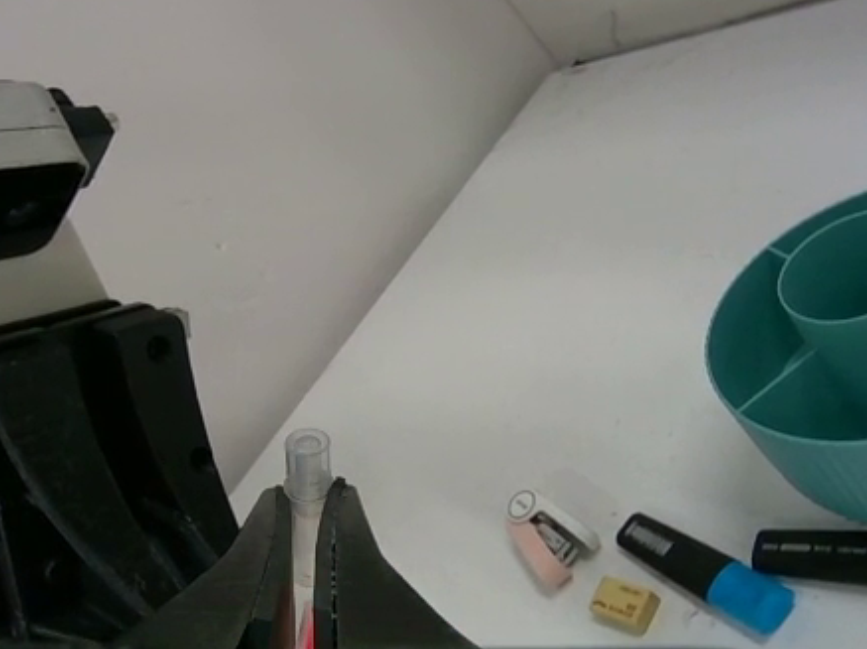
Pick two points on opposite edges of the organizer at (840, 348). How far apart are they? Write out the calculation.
True span: about 15.1 cm
Edges: (840, 203), (840, 513)
Apparent span = 513 - 203 = 310 px
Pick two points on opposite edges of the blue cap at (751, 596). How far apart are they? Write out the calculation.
True span: about 2.4 cm
Edges: (739, 619), (763, 576)
Apparent span = sqrt((763 - 739)^2 + (619 - 576)^2) = 49 px
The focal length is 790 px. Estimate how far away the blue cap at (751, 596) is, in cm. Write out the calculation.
Distance from the camera = focal length * true span / apparent span = 790 * 2.4 / 49 = 38.7 cm
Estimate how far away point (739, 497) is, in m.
0.430
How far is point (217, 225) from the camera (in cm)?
84.3
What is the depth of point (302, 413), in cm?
85.8
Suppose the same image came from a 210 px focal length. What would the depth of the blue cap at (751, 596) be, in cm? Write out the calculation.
Distance from the camera = focal length * true span / apparent span = 210 * 2.4 / 49 = 10.3 cm
